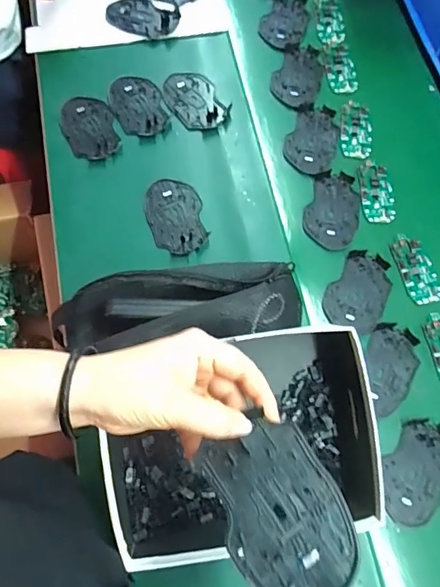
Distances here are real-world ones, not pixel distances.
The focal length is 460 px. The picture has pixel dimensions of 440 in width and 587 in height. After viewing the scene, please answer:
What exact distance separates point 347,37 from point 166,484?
699 millimetres

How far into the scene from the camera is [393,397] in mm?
554

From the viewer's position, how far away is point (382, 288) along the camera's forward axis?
60.1 cm

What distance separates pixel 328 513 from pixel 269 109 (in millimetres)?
581

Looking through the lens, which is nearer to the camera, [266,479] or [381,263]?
[266,479]

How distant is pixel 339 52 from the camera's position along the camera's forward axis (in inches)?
28.45

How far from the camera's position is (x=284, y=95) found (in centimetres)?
70.0

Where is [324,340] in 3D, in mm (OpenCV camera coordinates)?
(135, 61, 600)

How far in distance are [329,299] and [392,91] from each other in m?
0.37

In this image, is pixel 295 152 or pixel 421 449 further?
pixel 295 152

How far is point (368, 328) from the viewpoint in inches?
22.97

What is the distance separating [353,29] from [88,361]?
69.7cm

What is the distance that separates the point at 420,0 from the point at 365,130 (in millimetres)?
196

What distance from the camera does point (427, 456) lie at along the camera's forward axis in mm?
529

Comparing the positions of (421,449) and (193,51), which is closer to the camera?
(421,449)

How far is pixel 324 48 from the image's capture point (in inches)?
28.68

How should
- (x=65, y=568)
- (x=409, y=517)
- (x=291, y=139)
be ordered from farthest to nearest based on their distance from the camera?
(x=291, y=139)
(x=409, y=517)
(x=65, y=568)

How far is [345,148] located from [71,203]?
39.4 centimetres

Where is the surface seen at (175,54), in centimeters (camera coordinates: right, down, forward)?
(-6.9, -36.9, 71.5)

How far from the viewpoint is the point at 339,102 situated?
69.0cm

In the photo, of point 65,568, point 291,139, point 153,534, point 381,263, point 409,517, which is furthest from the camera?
point 291,139

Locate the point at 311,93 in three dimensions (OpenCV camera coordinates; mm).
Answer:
(138, -302, 699)

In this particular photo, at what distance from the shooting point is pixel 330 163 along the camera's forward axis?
661 millimetres
